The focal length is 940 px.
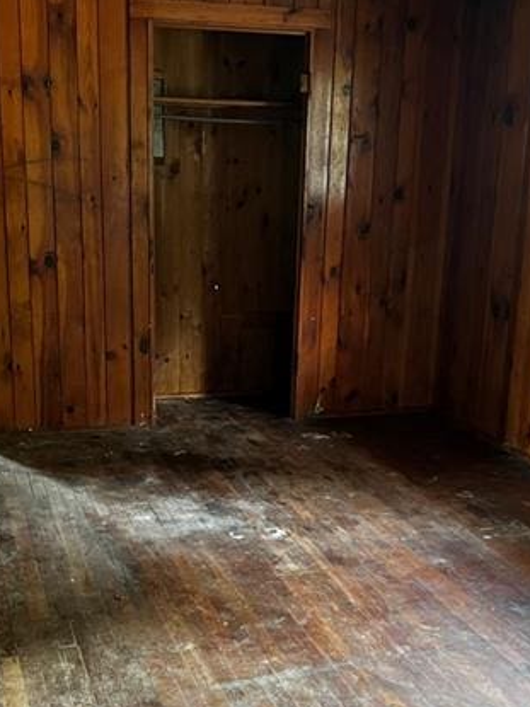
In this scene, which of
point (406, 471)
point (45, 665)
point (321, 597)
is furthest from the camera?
point (406, 471)

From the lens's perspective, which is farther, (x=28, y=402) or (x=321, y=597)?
(x=28, y=402)

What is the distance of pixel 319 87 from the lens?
516 cm

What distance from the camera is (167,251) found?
577 centimetres

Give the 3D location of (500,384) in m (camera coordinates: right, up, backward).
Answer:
(1.24, -0.17, -5.02)

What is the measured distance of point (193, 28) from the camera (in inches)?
195

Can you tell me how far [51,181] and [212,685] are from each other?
3028 millimetres

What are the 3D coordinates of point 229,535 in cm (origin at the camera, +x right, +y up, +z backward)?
(-14, -72, -367)

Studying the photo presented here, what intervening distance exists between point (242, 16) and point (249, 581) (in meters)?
3.02

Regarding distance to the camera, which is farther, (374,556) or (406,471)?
(406,471)

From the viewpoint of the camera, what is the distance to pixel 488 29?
16.8 ft

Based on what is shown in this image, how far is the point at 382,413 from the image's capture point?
5.60m

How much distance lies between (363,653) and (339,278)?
2.91 metres

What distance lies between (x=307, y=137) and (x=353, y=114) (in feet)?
0.97

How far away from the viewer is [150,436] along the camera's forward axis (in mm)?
5029

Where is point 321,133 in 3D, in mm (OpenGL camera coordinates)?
(301, 1174, -5199)

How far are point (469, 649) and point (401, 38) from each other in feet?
11.6

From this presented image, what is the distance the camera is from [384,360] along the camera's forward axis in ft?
18.3

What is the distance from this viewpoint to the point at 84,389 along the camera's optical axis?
16.6ft

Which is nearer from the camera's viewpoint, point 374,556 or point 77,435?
point 374,556

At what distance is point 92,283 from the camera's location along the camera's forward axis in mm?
4985

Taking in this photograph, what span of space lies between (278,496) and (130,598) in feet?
3.84

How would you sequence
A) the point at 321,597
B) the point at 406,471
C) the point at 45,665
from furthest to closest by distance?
the point at 406,471 > the point at 321,597 > the point at 45,665
